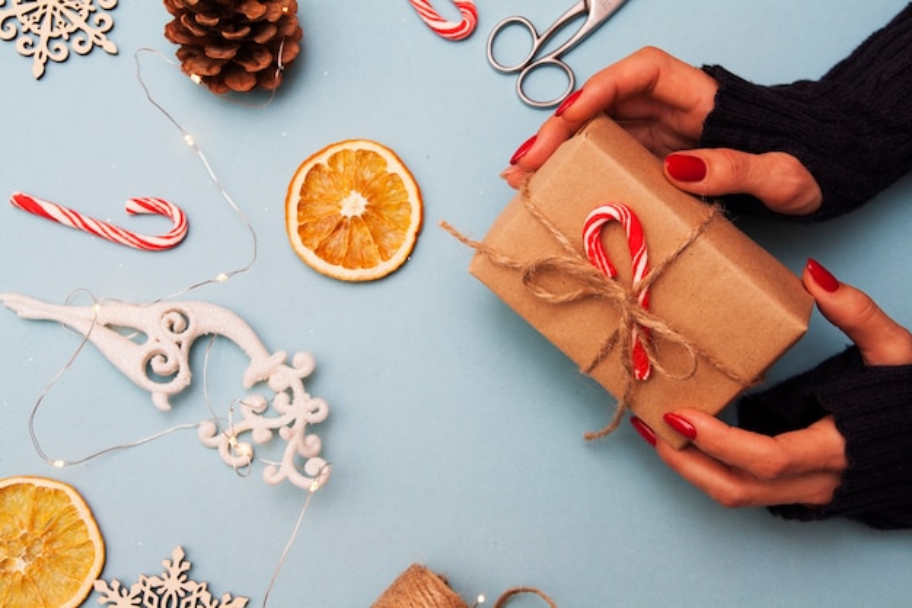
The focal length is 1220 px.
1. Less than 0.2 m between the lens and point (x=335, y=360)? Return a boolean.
False
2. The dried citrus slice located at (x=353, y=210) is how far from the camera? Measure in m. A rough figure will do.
0.51 m
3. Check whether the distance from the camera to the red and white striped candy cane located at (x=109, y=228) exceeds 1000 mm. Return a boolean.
False
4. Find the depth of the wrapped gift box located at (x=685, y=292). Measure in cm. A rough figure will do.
44 cm
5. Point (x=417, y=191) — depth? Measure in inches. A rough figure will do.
20 in
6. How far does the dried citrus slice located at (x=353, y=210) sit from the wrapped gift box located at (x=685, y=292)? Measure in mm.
148 mm
